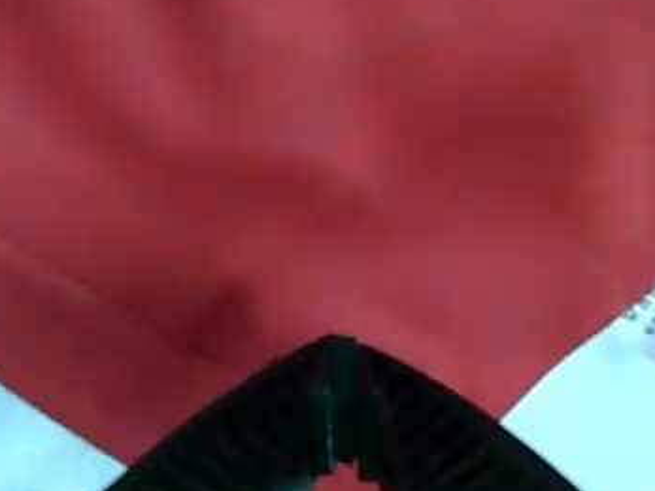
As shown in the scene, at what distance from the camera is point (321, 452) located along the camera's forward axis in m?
0.119

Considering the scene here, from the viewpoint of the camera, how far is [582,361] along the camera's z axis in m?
0.167

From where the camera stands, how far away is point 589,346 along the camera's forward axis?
6.50 inches

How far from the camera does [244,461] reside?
4.06 inches

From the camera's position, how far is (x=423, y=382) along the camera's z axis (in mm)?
119

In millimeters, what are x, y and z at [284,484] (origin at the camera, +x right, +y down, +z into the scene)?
(-5, 28, 102)

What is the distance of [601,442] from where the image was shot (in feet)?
0.590

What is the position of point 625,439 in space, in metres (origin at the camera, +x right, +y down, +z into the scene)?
(0.064, 0.042, 0.179)

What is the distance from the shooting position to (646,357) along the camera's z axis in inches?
6.60

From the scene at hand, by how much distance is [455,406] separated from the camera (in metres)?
0.112

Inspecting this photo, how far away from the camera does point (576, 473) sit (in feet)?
0.606

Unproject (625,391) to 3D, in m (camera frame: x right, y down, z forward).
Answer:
(0.062, 0.030, 0.172)
